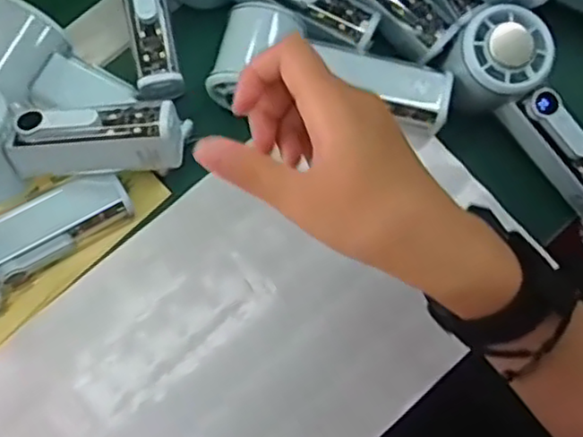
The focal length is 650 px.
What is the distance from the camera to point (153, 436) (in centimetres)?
39.2

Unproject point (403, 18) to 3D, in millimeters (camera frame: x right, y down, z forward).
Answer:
(73, -133, 440)

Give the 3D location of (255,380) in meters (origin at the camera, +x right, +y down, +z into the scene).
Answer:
(-0.024, 0.103, 0.412)

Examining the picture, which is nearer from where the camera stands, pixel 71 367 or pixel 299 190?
pixel 299 190

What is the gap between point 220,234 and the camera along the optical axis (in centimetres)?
42.7

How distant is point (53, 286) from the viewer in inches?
16.42

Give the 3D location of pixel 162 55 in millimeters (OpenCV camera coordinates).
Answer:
(-86, -108, 424)

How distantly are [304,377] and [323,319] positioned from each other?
39mm

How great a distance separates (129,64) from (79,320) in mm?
170

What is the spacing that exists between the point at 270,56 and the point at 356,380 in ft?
0.706

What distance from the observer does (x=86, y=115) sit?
1.238 ft

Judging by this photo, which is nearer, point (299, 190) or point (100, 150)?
point (299, 190)

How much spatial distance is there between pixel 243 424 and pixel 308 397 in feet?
0.147

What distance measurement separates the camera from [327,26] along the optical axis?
1.428ft

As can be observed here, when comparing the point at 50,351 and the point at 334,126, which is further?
the point at 50,351

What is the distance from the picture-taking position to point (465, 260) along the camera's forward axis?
0.298m

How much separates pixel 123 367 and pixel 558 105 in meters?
0.322

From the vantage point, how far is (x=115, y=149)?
0.381 meters

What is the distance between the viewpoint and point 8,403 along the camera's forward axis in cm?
38.9

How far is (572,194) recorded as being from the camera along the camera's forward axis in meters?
0.444

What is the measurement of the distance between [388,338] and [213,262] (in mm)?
122
